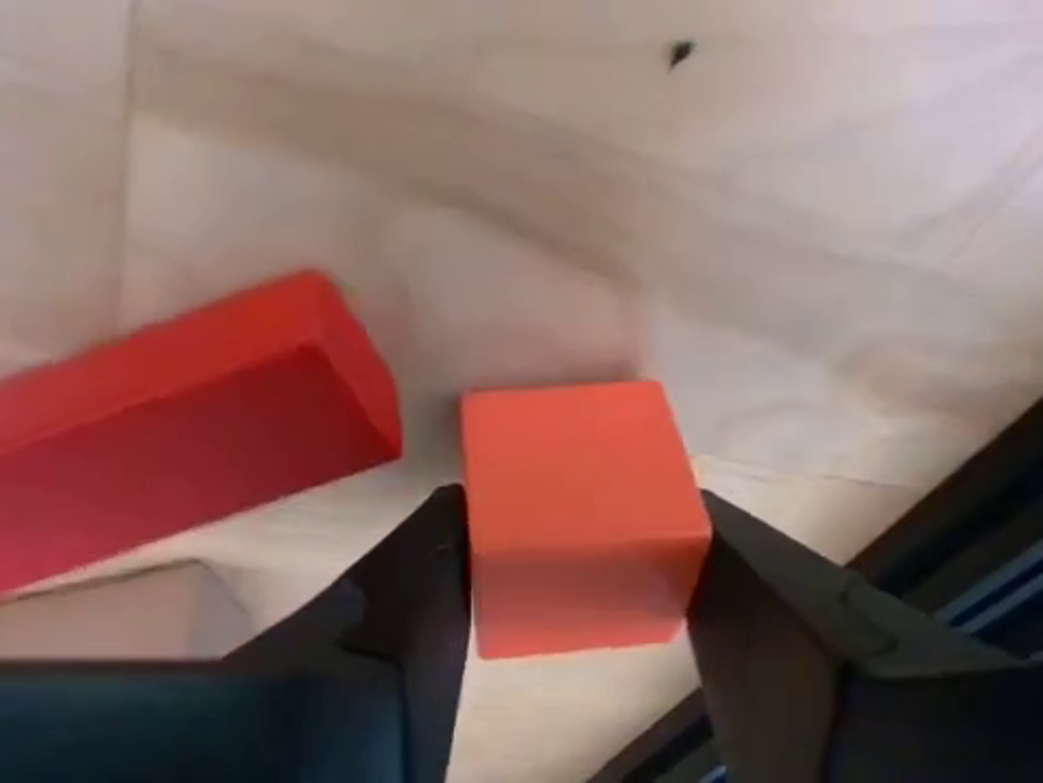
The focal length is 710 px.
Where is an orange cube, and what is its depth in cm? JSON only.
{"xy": [585, 511], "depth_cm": 9.0}
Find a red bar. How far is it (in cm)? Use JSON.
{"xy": [232, 408], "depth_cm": 8.4}
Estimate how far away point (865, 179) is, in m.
0.10
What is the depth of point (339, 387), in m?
0.09
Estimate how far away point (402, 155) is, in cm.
8.1
